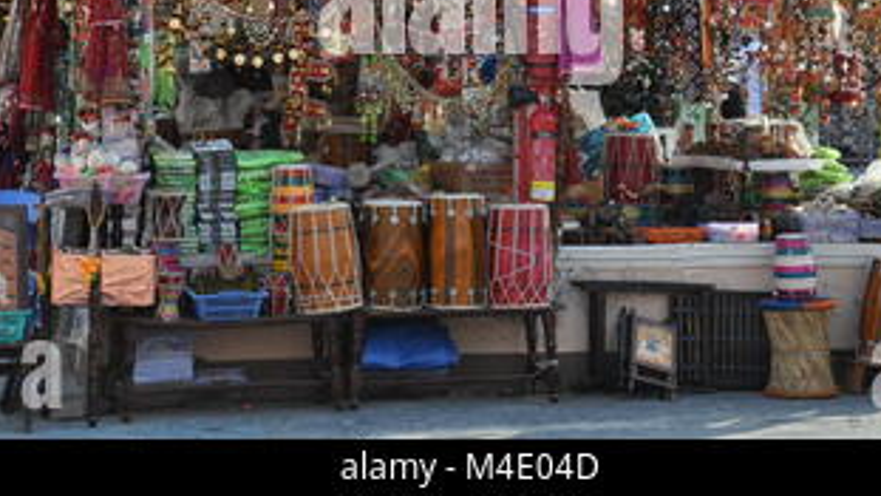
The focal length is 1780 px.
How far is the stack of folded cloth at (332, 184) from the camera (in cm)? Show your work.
Endpoints: (313, 182), (350, 182)
Physical size ≈ 20.1 cm
Apparent size = 350 - 313 = 37 px
Distance from the camera = focal length · physical size / apparent size = 1780 · 20.1 / 37 = 967.0 cm
